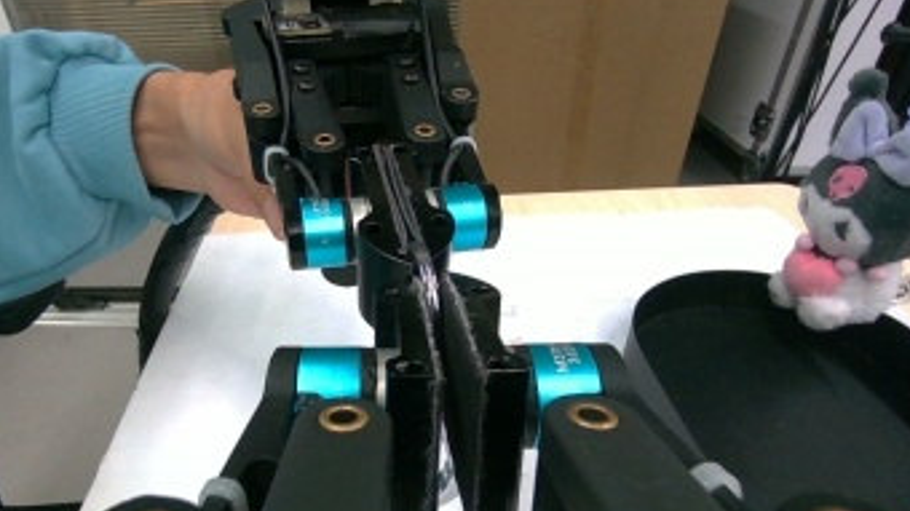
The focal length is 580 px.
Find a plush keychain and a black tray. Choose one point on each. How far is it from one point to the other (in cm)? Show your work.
Plush keychain: at (871, 188), depth: about 28.4 cm
Black tray: at (804, 405), depth: about 32.1 cm
Difference in the image plane: about 11.3 cm
Depth difference = 32.1 - 28.4 = 3.7 cm
Distance = sqrt(difference in the image plane^2 + depth difference^2) = sqrt(11.3^2 + 3.7^2) = 11.9 cm
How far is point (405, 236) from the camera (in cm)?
12.8
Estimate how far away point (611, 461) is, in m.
0.065
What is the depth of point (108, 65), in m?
0.292
